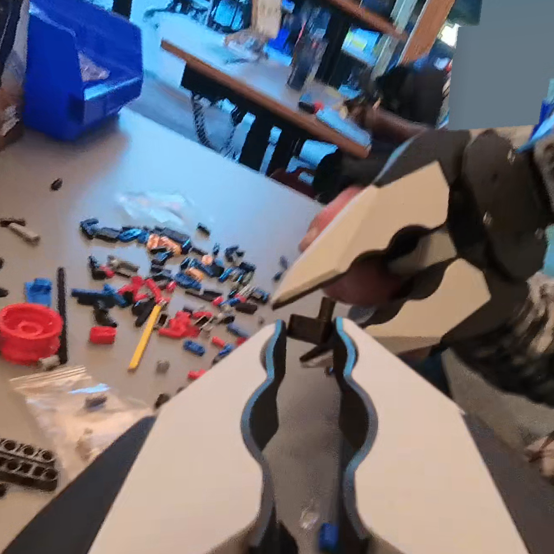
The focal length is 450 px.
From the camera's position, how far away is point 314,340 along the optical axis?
14.8 centimetres

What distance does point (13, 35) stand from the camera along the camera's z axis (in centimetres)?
43.3

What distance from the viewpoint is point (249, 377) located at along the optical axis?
103mm

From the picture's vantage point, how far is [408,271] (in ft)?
0.781

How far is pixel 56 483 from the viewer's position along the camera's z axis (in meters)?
0.196

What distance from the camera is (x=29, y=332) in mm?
261

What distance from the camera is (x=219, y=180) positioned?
636mm

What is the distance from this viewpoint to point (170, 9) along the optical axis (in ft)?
19.294

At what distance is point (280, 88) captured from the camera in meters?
1.926
